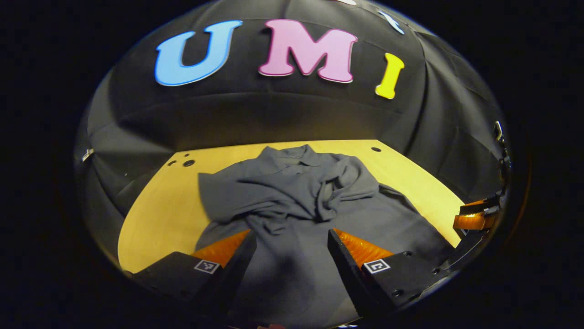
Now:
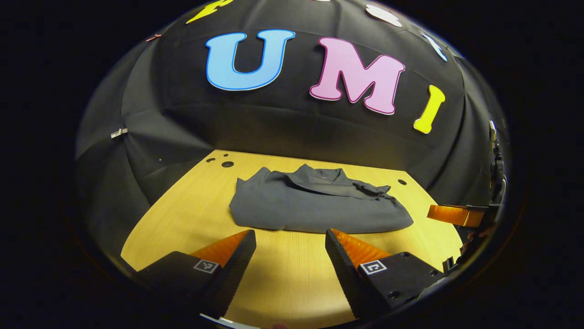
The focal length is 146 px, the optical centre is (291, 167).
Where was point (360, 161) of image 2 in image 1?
[326, 135]
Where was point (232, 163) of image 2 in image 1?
[193, 161]
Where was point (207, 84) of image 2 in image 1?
[156, 84]
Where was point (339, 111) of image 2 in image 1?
[293, 85]
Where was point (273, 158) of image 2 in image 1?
[235, 147]
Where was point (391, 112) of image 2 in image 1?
[349, 80]
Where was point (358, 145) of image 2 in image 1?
[321, 119]
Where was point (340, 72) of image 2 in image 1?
[289, 48]
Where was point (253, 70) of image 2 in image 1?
[200, 61]
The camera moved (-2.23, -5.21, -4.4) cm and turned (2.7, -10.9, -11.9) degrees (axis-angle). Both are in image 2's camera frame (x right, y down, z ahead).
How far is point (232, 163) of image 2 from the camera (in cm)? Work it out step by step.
Match in image 1: (193, 161)
Lens distortion: too large to triangulate
Depth by eye ≈ 59.3 cm
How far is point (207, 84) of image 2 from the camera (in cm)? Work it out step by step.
Match in image 1: (156, 84)
Lens distortion: too large to triangulate
Depth by eye ≈ 41.3 cm
